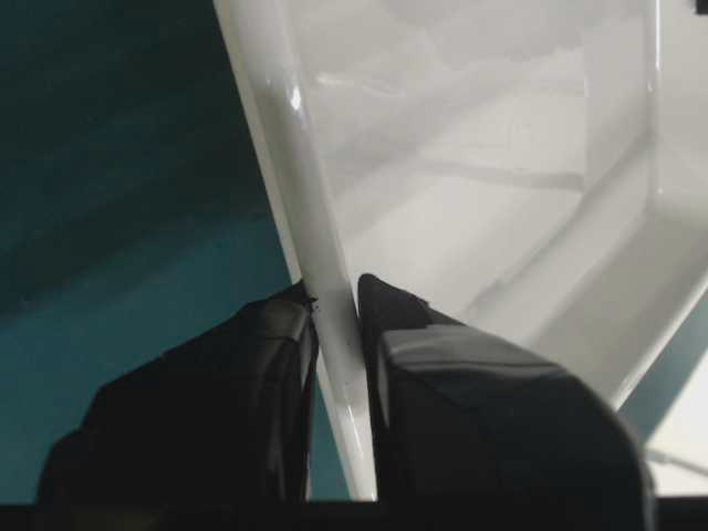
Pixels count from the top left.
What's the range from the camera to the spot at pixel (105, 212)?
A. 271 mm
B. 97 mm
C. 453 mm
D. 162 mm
D
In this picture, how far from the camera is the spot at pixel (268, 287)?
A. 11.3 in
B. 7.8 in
B
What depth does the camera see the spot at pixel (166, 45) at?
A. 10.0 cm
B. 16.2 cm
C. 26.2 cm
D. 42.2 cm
B
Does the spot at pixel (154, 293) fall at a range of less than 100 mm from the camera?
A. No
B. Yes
A
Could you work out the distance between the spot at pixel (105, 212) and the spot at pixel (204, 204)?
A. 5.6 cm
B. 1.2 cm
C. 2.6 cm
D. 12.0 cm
C
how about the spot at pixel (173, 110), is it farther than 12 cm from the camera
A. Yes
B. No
A
